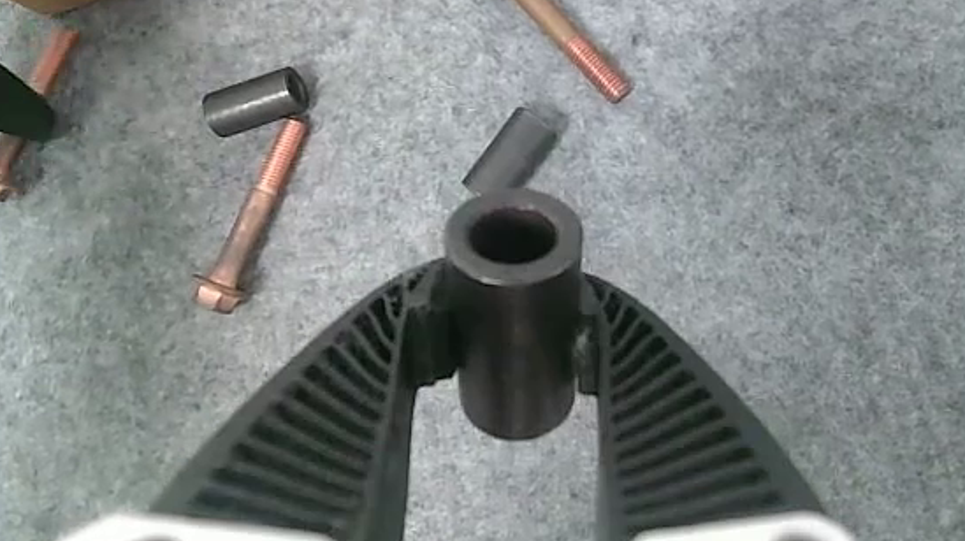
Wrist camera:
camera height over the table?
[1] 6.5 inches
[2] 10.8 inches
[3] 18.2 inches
2
